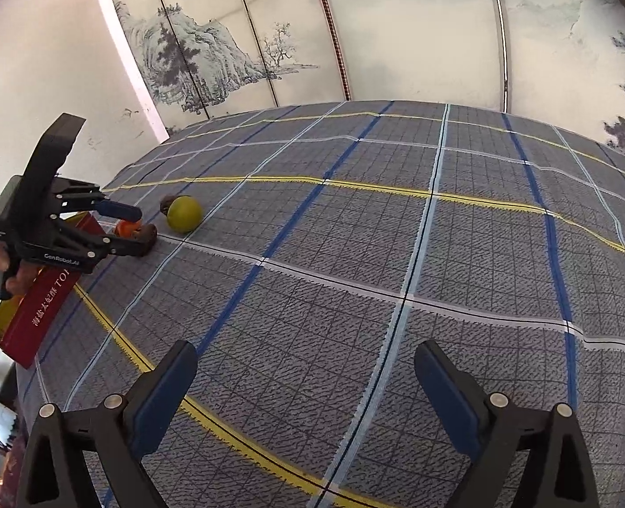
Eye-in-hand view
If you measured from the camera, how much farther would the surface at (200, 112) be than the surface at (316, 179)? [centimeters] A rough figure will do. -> Depth difference is 109 cm.
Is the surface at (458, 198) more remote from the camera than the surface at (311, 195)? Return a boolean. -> false
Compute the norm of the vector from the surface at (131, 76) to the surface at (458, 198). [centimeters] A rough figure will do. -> Roughly 210 cm in a straight line.
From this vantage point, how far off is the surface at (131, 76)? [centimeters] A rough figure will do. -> Approximately 127 cm.
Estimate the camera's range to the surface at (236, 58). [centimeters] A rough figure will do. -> Approximately 102 cm.
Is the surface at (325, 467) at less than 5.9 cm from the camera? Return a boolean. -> false
